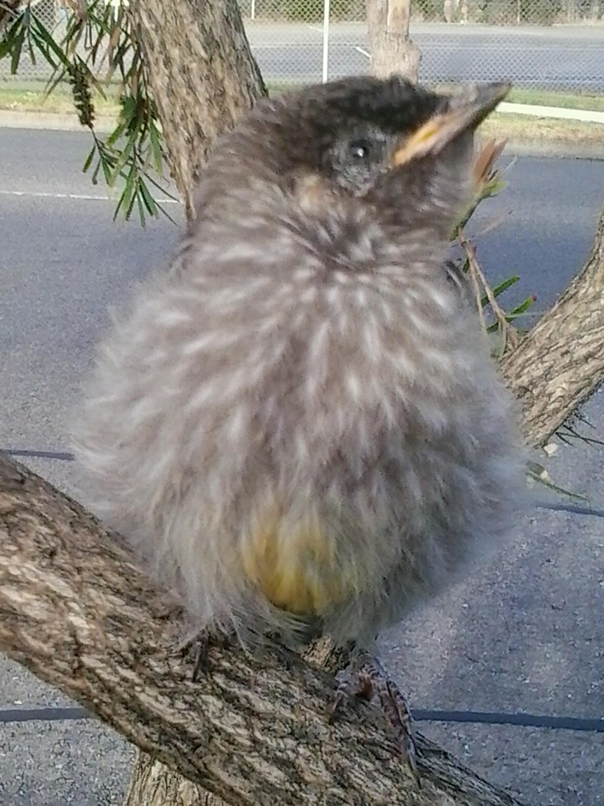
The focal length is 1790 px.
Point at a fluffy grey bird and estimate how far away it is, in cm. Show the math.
Position in the image: (312, 376)
Edges: (263, 632), (365, 81)
Size in pixels = √((365 - 263)² + (632 - 81)²) = 560 px
Actual size ≈ 12.0 cm
Depth = focal length · actual size / size in pixels = 1790 · 12.0 / 560 = 38.4 cm
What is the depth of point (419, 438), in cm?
38.2
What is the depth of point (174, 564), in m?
0.403
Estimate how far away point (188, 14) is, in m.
0.444
